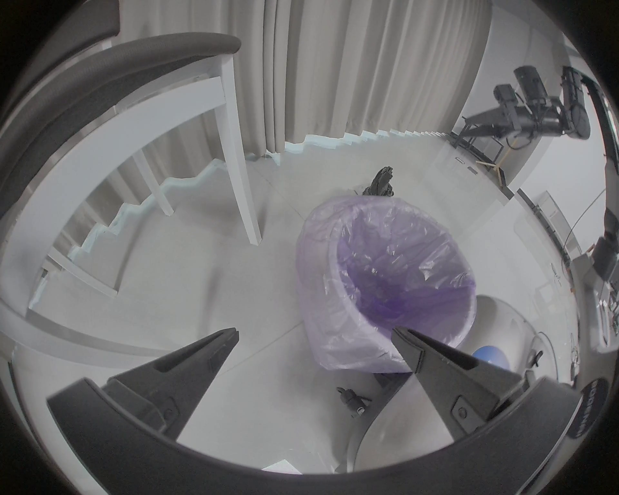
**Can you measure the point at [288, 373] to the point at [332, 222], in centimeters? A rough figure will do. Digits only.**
31

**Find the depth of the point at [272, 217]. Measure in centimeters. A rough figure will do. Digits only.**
53

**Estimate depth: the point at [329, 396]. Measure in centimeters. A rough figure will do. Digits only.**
27

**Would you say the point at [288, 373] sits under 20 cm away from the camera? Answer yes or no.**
No.

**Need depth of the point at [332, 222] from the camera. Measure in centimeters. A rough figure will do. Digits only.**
21

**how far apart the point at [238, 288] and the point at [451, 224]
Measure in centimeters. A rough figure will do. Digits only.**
87

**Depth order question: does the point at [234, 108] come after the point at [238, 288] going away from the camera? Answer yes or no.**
No.

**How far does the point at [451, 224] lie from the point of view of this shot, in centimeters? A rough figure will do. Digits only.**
62

